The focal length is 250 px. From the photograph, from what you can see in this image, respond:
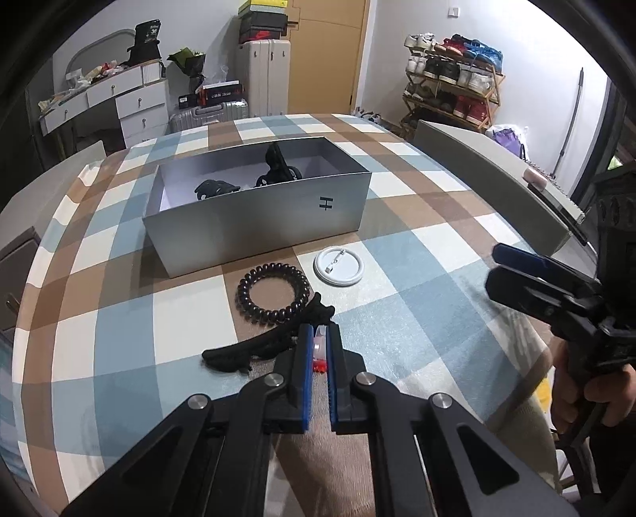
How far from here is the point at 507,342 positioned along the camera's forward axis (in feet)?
0.537

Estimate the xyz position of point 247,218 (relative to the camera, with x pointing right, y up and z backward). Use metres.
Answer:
(-0.052, 0.039, -0.173)

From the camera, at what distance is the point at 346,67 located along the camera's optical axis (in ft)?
5.695

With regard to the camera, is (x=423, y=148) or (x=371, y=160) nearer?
(x=371, y=160)

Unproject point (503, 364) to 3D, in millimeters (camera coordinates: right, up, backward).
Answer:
(154, -77, -150)

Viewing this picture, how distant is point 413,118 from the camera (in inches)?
56.61

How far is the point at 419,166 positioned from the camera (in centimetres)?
37.5

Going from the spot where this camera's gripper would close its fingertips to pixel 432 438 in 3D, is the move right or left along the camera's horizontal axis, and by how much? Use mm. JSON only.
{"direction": "right", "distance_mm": 35}

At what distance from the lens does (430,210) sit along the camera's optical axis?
0.279m

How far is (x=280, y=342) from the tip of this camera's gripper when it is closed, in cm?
3.1

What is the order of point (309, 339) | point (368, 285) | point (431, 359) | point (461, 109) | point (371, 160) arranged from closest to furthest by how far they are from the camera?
1. point (309, 339)
2. point (431, 359)
3. point (368, 285)
4. point (371, 160)
5. point (461, 109)

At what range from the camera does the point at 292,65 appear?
1.561 meters

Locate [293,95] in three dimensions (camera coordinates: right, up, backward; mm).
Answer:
(-229, 1612, -1810)

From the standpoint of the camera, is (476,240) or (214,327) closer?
(214,327)

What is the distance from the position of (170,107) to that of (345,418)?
1.866 metres

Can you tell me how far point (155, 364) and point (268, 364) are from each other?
3.21 inches

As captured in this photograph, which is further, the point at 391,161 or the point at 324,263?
the point at 391,161

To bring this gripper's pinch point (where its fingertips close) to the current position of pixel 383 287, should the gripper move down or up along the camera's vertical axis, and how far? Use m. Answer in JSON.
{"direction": "up", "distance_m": 0.022}

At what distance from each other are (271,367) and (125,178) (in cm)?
39.9

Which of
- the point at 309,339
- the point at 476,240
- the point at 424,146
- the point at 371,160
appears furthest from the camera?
the point at 424,146

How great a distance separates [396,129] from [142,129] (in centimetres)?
185.9

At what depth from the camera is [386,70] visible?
5.282ft

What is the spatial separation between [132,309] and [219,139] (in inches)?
14.68

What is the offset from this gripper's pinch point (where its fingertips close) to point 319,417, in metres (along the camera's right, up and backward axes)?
(0.001, -0.051, 0.005)

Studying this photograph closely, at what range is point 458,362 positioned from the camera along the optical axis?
153 mm

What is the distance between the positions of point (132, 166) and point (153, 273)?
31.8 centimetres

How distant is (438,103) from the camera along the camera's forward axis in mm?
1149
